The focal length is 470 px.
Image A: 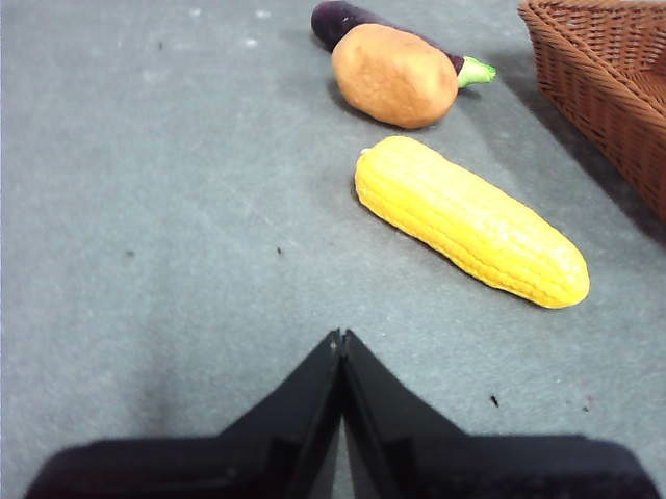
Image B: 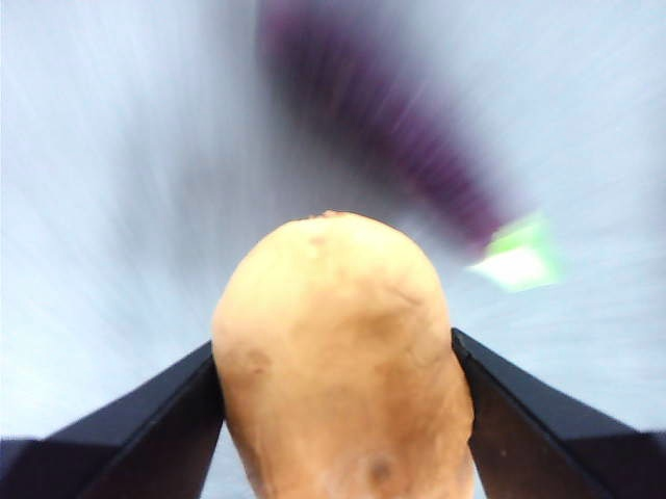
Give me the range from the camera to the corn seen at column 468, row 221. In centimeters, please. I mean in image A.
23.2cm

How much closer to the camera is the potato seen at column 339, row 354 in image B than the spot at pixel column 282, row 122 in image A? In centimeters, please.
24.8cm

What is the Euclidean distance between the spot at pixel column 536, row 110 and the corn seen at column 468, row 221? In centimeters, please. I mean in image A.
22.0cm

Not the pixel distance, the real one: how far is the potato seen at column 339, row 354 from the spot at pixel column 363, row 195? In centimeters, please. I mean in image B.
16.4cm

